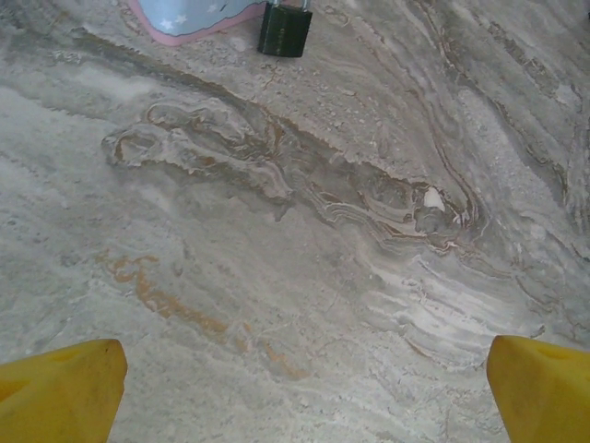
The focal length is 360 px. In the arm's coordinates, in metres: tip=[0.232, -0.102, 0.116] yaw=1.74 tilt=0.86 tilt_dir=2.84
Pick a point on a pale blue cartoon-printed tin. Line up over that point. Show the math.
Pale blue cartoon-printed tin: pixel (175, 22)
Where the gripper would land: (207, 344)
Gap right in the image ≈ -0.036 m
Gap up in the image ≈ 0.163 m
Image right, in the arm's axes = (cos(yaw), sin(yaw)) = (cos(1.74), sin(1.74)) = (-0.168, 0.986)
Image up, in the arm's axes = (-sin(yaw), cos(yaw)) = (-0.986, -0.168)
Move = gap right * image right + gap up * image up = -0.036 * (-0.168, 0.986) + 0.163 * (-0.986, -0.168) = (-0.155, -0.063) m
New position = tip + move = (0.232, -0.102) + (-0.155, -0.063) = (0.077, -0.165) m
Length of the move = sqrt((-0.155)^2 + (-0.063)^2) = 0.167 m
Already lined up (within 0.02 m)? 0.167 >= 0.02, so no
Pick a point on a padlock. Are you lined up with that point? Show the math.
Padlock: pixel (286, 23)
Where the gripper would land: (207, 344)
Gap right in the image ≈ 0.026 m
Gap up in the image ≈ 0.188 m
Image right, in the arm's axes = (cos(yaw), sin(yaw)) = (cos(1.74), sin(1.74)) = (-0.168, 0.986)
Image up, in the arm's axes = (-sin(yaw), cos(yaw)) = (-0.986, -0.168)
Move = gap right * image right + gap up * image up = 0.026 * (-0.168, 0.986) + 0.188 * (-0.986, -0.168) = (-0.190, -0.006) m
New position = tip + move = (0.232, -0.102) + (-0.190, -0.006) = (0.042, -0.108) m
Length of the move = sqrt((-0.190)^2 + (-0.006)^2) = 0.190 m
Lined up (within 0.02 m)? 0.190 >= 0.02, so no
